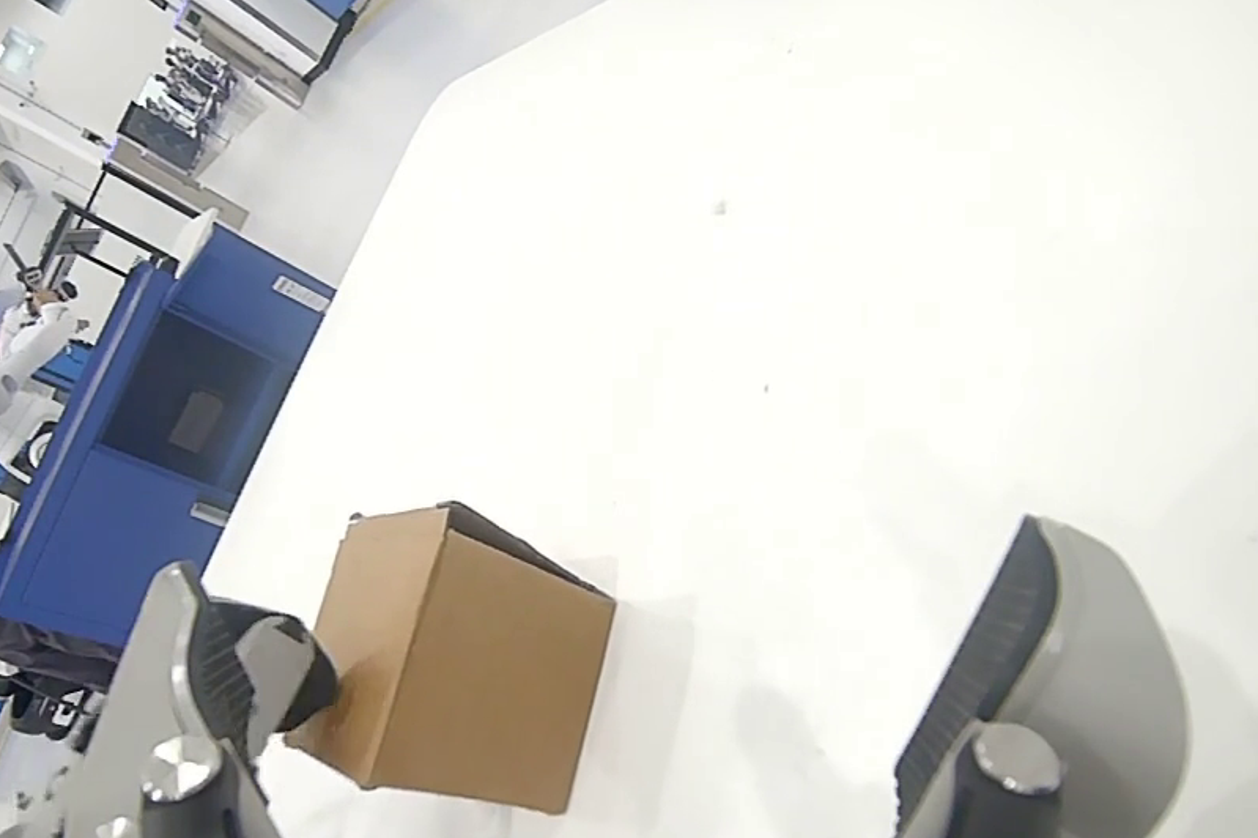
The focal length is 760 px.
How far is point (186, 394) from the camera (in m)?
1.277
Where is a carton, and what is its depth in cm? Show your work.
Location: (458, 652)
Endpoints: (423, 791), (488, 521)
Span in the image = √((488 − 423)² + (791 − 521)²) = 278 px
True span ≈ 8.9 cm
Depth = focal length × true span ÷ span in the image = 760 × 8.9 ÷ 278 = 24.3 cm
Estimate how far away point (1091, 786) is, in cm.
7.9
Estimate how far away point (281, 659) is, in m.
0.223
